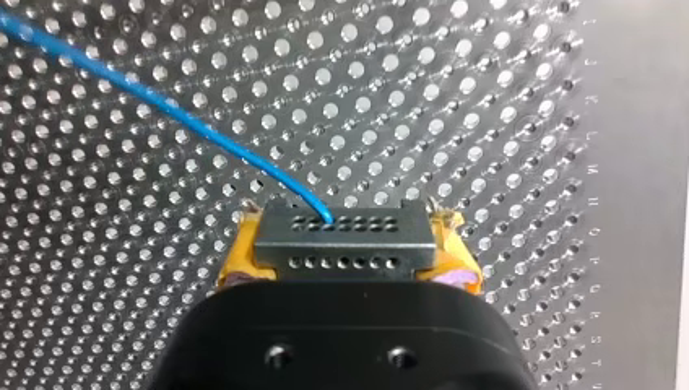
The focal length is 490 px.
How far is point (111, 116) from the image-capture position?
0.320 m

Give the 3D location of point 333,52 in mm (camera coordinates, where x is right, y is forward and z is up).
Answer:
(-7, 283, 90)

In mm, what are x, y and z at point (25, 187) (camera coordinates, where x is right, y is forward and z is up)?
(-232, 355, 15)

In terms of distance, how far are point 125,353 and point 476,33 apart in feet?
1.177

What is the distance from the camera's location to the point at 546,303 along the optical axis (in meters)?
0.350

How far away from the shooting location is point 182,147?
32.1 centimetres

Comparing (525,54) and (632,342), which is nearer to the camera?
(525,54)

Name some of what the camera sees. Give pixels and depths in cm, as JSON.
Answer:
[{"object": "connector", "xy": [340, 239], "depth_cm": 11.3}]

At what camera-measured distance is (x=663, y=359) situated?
0.352 meters

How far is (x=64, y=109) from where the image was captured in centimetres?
32.4

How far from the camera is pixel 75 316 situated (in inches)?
15.61

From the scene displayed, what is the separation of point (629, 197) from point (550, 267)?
0.220ft

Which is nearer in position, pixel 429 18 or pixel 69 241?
pixel 429 18

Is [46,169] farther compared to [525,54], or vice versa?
[46,169]

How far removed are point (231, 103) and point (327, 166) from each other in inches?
2.79

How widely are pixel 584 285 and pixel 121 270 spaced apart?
1.106 ft

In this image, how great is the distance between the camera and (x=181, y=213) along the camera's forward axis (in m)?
0.342

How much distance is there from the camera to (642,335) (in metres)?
0.347
